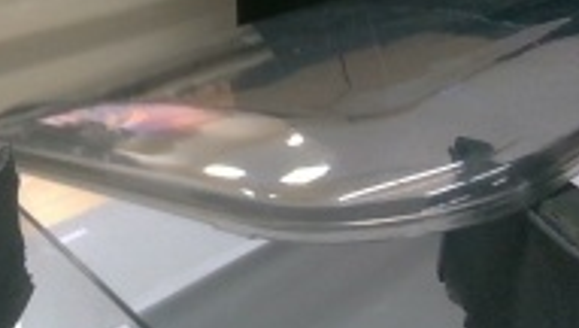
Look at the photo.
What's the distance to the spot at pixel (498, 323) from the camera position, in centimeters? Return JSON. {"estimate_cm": 9}
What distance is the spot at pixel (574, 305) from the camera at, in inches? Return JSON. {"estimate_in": 3}
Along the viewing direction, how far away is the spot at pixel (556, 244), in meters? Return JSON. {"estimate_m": 0.08}
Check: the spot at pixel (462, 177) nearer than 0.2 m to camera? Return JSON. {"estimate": true}
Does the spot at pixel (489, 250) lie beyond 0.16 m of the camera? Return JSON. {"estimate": false}
